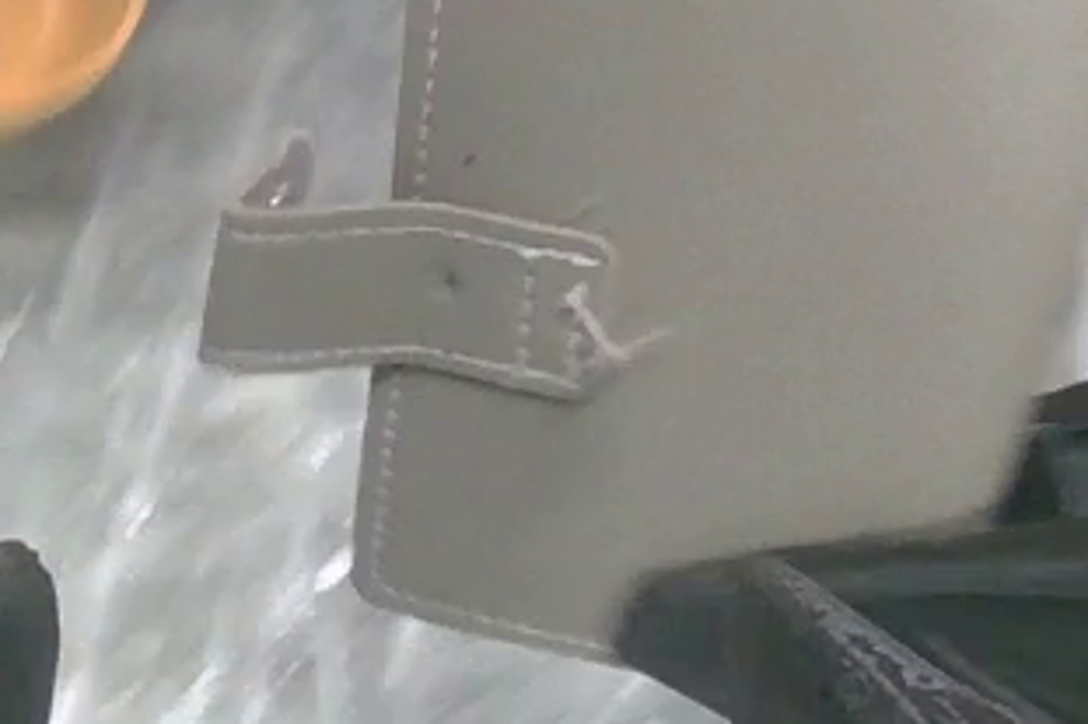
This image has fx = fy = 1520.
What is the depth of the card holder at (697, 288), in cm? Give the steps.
Physical span ≈ 7.7 cm
Opposite edges: (398, 144), (1055, 350)
Span in the image = √((1055 - 398)² + (350 - 144)²) = 689 px
Distance from the camera = focal length · physical span / span in the image = 1520 · 7.7 / 689 = 17.0 cm
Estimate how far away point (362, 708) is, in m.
0.370
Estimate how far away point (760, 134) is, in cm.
16.1
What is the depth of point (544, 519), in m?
0.185
